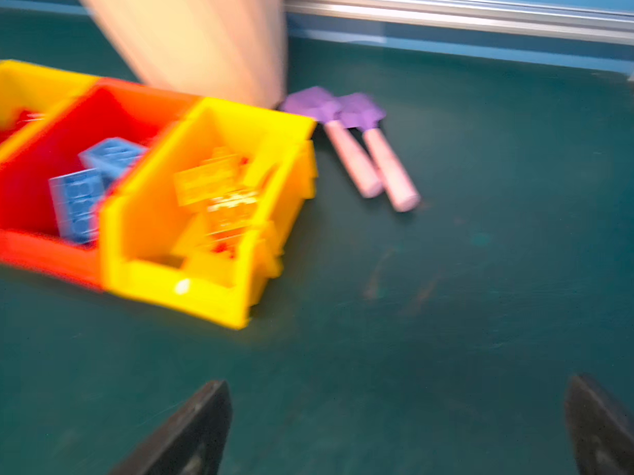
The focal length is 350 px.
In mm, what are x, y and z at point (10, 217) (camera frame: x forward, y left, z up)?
(360, 259, 19)

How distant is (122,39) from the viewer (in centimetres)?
37.5

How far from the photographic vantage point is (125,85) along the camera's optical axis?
1.284ft

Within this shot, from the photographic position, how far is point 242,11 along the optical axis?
33.5cm

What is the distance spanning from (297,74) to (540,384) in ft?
1.49

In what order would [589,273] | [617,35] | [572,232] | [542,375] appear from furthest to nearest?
[617,35]
[572,232]
[589,273]
[542,375]

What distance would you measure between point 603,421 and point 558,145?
1.328 ft

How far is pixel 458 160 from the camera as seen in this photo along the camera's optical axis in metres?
0.38

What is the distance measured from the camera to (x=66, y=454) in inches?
11.57

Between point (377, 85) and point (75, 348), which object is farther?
point (377, 85)

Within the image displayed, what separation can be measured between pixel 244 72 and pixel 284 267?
0.661 feet

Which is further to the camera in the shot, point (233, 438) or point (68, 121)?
point (68, 121)

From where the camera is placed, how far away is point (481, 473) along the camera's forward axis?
24.0cm

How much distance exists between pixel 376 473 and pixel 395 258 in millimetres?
158

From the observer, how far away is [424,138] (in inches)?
15.91

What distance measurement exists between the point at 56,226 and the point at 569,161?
1.810 ft

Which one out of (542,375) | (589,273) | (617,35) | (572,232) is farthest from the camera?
(617,35)

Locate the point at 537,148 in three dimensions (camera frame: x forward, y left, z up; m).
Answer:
(0.372, -0.269, 0.101)

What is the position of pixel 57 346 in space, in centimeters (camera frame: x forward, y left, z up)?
(33.6, 20.1, -7.9)

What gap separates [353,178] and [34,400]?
301 mm

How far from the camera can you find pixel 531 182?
350 mm

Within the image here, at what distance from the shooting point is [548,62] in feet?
1.47

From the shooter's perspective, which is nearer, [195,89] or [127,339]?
[127,339]
